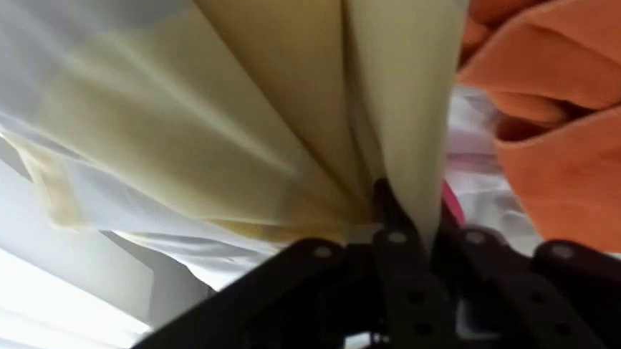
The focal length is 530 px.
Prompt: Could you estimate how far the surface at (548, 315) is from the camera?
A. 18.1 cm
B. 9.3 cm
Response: B

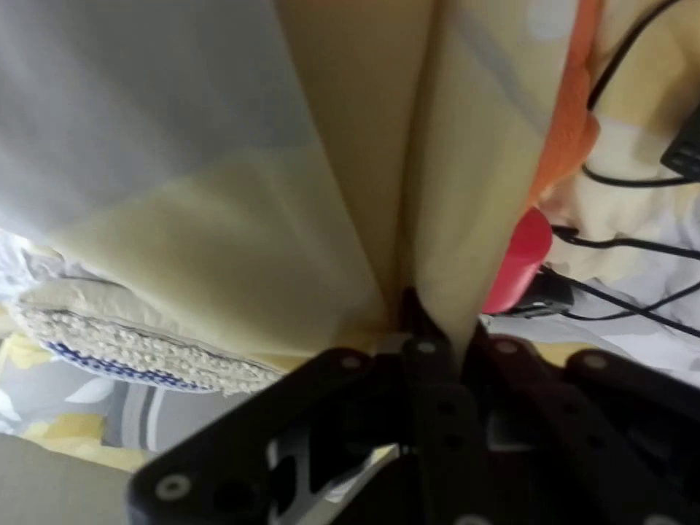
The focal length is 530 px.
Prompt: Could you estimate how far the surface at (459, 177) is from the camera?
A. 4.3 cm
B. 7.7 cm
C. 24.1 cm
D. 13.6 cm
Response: D

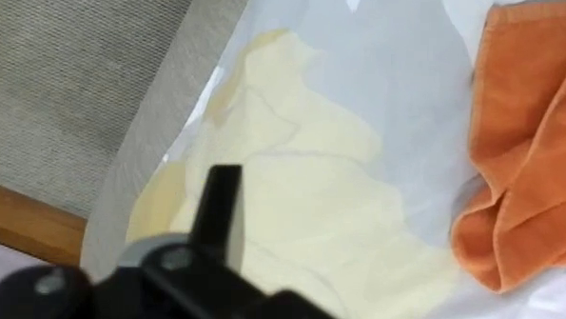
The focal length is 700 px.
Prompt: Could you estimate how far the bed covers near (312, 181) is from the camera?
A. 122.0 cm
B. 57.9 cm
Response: B

